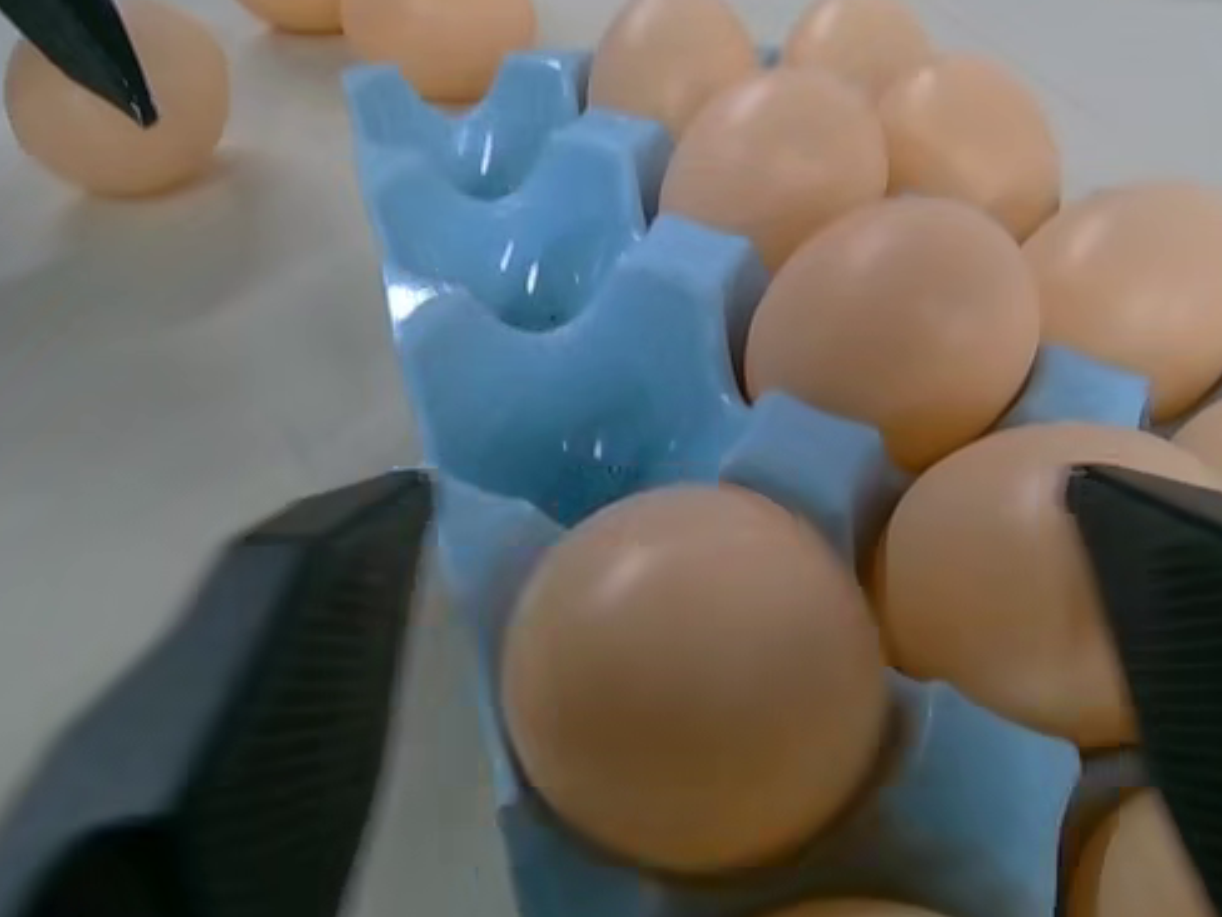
the tan egg at (895, 324) measured width (centimeters) = 4.1
spatial distance the tan egg at (895, 324) to the light blue egg carton at (537, 231) (centimeters) = 8.3
